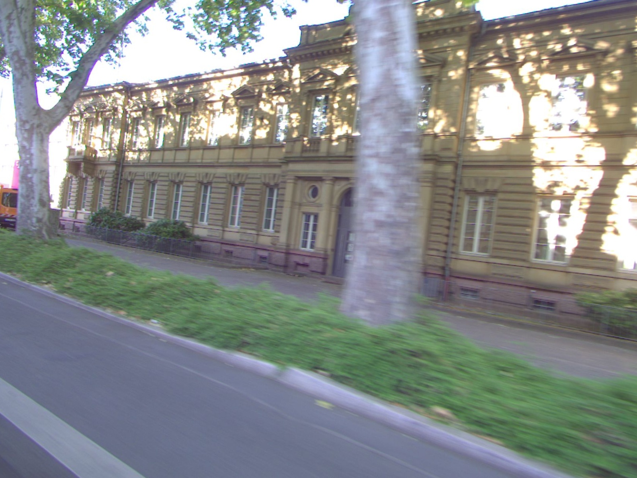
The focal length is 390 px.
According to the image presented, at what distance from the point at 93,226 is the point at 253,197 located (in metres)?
10.1

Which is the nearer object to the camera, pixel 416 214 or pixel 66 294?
pixel 416 214

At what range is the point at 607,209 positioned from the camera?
40.6ft

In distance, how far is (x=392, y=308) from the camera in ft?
15.1

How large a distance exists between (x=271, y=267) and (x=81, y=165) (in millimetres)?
19728

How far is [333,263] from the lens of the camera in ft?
57.3

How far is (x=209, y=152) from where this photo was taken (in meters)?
22.9

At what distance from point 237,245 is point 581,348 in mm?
16209

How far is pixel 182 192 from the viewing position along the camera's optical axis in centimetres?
2381

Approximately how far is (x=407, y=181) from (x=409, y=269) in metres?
1.01

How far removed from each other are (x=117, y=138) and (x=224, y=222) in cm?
1151

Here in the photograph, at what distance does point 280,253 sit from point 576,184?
11874 mm

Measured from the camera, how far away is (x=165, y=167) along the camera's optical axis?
979 inches

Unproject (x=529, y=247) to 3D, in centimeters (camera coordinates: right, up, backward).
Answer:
(742, -29, -1359)

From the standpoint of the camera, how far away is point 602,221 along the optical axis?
1245 centimetres

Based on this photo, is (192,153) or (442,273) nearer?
(442,273)

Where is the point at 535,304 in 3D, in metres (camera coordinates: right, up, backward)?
(7.65, -2.22, -13.57)

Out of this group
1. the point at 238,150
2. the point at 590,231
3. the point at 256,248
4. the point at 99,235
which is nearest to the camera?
the point at 590,231

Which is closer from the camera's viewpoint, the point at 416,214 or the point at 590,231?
the point at 416,214

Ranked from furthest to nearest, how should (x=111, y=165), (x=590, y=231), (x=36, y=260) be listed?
(x=111, y=165) → (x=590, y=231) → (x=36, y=260)

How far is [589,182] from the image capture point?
41.7 ft

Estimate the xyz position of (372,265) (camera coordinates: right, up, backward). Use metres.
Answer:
(0.67, -0.32, -4.83)

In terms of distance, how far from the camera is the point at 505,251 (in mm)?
13926
